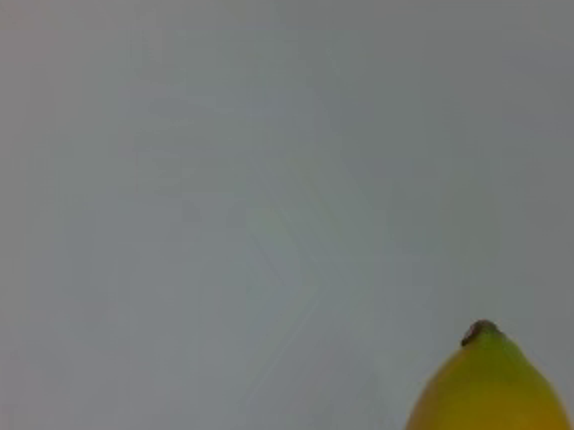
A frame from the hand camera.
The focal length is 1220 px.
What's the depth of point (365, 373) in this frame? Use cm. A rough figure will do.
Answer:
Roughly 29cm.
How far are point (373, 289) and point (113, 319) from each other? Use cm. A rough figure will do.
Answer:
Roughly 7cm.
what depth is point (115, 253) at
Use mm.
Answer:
Roughly 308mm.
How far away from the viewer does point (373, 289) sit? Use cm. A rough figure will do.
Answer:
Roughly 31cm.
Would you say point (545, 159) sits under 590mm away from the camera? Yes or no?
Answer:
Yes.
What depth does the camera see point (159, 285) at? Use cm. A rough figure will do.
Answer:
Roughly 30cm.
